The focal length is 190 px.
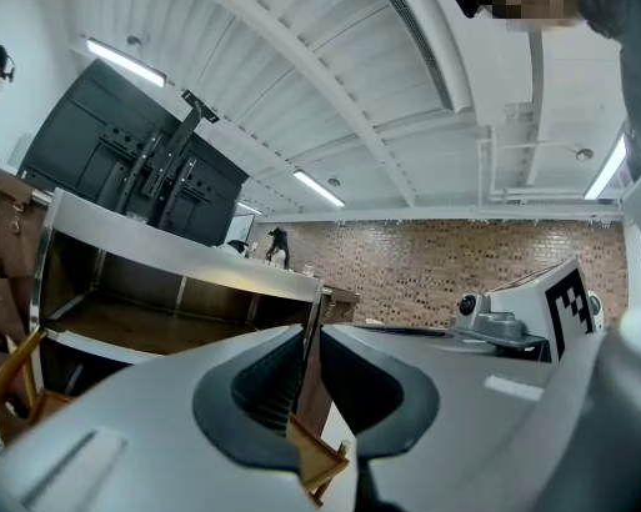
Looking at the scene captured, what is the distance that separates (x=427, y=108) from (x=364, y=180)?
6.004 feet

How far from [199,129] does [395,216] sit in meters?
4.086

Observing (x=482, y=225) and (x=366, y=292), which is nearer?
(x=482, y=225)

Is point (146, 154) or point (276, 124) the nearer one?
point (146, 154)

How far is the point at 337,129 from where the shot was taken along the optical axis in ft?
7.263

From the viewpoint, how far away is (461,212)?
8.835 feet

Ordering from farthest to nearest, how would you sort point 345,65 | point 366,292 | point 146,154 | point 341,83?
point 366,292, point 341,83, point 345,65, point 146,154

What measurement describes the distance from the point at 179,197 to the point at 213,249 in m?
0.752

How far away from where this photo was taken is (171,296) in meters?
0.670

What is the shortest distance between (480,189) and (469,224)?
80.5 centimetres

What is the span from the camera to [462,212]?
2.681 meters

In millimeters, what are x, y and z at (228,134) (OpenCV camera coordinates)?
(-1618, -2103, 2675)

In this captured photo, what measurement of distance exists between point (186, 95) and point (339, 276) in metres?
3.704

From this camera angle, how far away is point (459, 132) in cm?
157.7

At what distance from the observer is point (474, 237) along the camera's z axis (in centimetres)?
253.7

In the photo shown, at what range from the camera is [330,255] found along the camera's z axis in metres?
4.248

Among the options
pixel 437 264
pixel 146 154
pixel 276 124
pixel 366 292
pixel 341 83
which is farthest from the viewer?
pixel 366 292

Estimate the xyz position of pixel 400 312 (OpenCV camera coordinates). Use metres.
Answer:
(1.345, 0.977, 3.033)

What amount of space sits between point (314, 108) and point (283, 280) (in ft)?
7.651

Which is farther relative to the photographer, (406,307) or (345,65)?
(406,307)

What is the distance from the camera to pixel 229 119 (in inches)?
92.37

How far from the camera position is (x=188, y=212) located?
924 millimetres

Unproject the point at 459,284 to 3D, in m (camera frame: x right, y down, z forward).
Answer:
(2.146, 0.475, 2.572)
